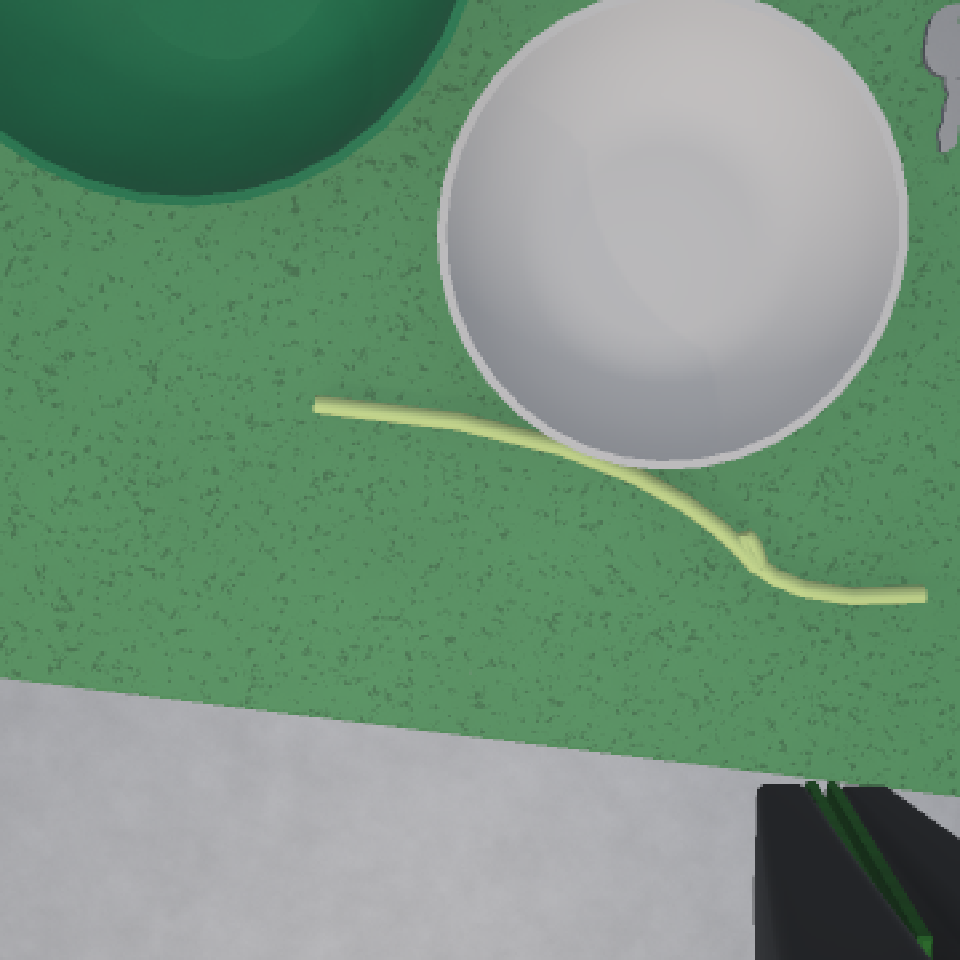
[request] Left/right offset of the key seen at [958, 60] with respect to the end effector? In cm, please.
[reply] Right by 10.7 cm.
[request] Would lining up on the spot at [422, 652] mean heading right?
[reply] No.
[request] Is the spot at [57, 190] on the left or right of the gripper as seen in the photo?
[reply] Left.
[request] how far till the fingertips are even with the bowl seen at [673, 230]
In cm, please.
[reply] 25.9 cm.
